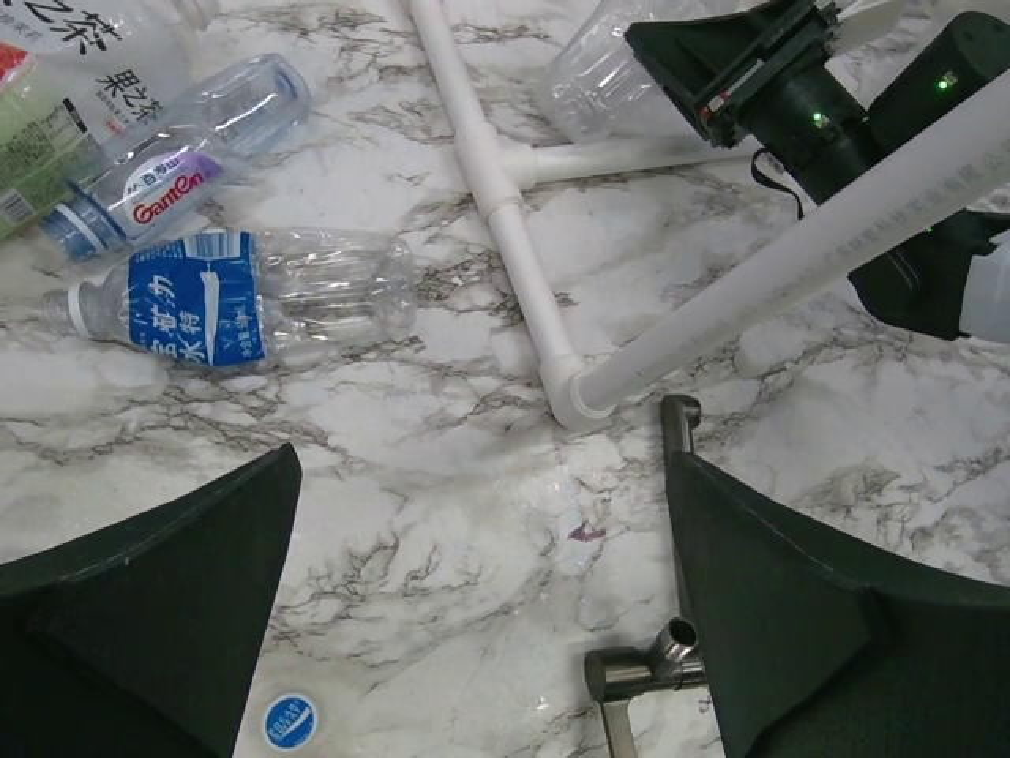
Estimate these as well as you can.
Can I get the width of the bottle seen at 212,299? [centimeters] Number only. 8.0
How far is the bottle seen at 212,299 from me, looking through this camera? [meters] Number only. 0.359
